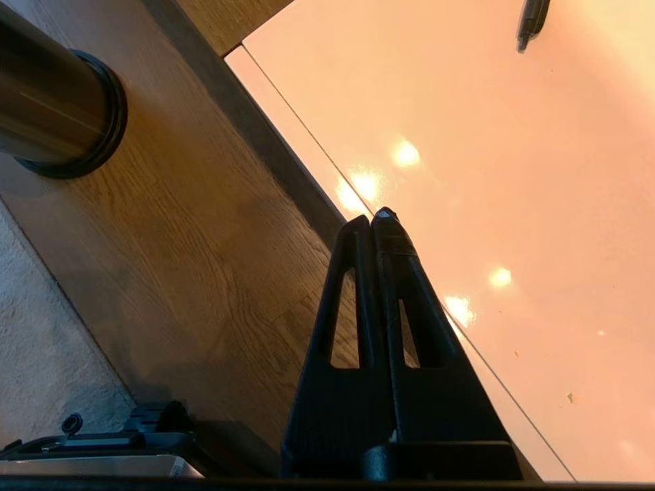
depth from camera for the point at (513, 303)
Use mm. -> 305 mm.
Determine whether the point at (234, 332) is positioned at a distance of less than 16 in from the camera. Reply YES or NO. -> NO.
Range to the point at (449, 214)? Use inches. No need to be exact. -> 12 in.
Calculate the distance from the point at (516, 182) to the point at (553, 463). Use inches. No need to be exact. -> 8 in.
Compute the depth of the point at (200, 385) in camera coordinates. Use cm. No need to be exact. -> 74 cm.
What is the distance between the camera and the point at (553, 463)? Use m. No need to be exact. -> 0.30 m.
